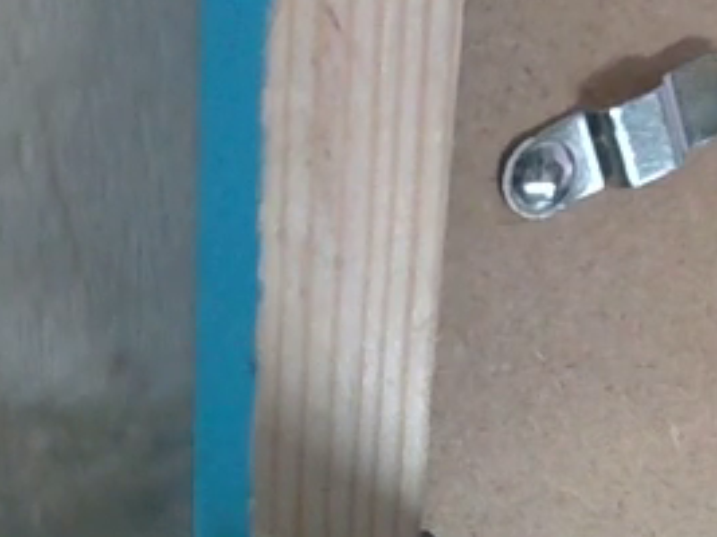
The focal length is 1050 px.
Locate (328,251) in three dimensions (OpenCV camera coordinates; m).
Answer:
(-0.002, -0.001, 0.083)

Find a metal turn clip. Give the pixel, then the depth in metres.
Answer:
[621, 135], 0.106 metres

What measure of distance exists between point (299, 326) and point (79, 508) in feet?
0.104

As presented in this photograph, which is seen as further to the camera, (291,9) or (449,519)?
(449,519)

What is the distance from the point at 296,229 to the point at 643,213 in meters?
0.045

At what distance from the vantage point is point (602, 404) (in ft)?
0.387

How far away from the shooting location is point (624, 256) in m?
0.113

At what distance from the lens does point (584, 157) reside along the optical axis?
106 mm

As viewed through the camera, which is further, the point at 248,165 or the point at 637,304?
the point at 637,304

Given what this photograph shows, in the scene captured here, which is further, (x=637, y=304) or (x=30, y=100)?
(x=637, y=304)

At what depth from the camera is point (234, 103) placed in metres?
0.083

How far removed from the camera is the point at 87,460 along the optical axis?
0.319 feet

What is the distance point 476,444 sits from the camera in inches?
4.38

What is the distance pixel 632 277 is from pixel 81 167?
0.196ft

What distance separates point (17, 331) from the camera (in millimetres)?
91

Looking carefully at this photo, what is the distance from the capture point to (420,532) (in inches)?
3.61

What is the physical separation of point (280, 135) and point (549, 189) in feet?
0.118

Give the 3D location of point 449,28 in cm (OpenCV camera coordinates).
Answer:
(0.7, -1.9, 8.3)
